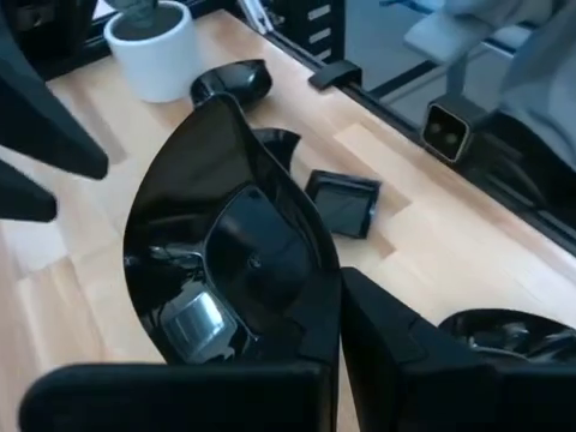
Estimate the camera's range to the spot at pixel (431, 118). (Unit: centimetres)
34.0 centimetres
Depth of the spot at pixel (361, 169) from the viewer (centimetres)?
36.4 centimetres
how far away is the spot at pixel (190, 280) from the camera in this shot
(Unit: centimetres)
13.1 centimetres
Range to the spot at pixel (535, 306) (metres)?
0.268 metres
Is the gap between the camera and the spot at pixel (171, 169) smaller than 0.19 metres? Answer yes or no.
Yes
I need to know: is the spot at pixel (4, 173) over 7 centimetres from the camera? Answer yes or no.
Yes
